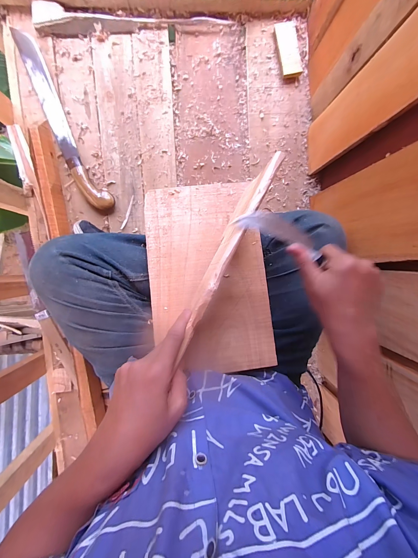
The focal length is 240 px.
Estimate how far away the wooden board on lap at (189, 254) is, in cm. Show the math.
Edges: (197, 185), (219, 372)
Real size ≈ 32.5 cm
Size in the image = √((219 − 197)² + (372 − 185)²) = 188 px
Distance = focal length × real size / size in the image = 240 × 32.5 / 188 = 41.5 cm
